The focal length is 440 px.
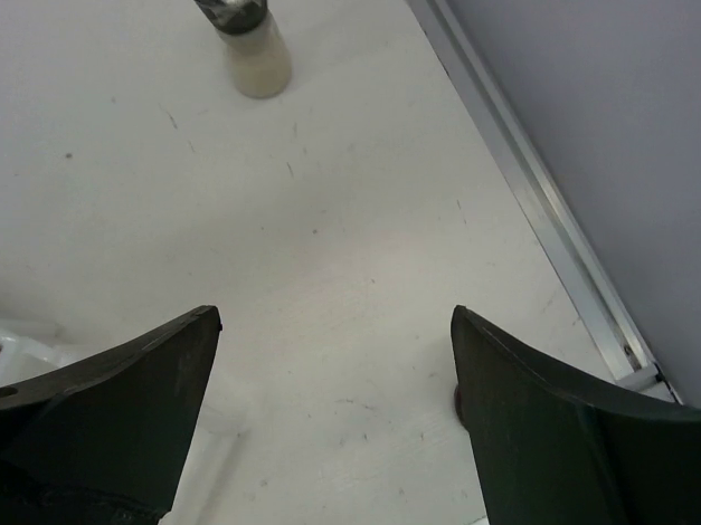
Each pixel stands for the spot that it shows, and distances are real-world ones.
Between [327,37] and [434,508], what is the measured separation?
0.473 meters

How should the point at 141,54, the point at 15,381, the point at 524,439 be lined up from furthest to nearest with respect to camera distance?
1. the point at 141,54
2. the point at 15,381
3. the point at 524,439

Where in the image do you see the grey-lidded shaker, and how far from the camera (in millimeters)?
(249, 46), 381 millimeters

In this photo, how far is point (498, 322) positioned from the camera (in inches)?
16.00

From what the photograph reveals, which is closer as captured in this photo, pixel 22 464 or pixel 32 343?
pixel 22 464

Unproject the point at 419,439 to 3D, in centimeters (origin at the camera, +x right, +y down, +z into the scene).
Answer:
(6.2, 16.0, 39.1)

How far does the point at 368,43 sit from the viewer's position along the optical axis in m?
0.459

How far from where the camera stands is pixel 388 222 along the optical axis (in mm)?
426

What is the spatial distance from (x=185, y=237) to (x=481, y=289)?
11.43 inches

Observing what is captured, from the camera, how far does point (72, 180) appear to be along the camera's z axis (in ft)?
1.453

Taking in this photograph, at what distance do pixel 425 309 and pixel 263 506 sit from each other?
0.754ft

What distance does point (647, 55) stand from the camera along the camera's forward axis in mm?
309

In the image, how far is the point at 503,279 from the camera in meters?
0.413

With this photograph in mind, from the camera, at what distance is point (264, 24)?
1.199 feet

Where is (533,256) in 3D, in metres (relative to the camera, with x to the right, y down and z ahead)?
(0.175, -0.006, 0.415)

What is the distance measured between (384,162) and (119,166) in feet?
0.880

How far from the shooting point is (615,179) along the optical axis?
38.6cm

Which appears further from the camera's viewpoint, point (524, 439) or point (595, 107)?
point (595, 107)
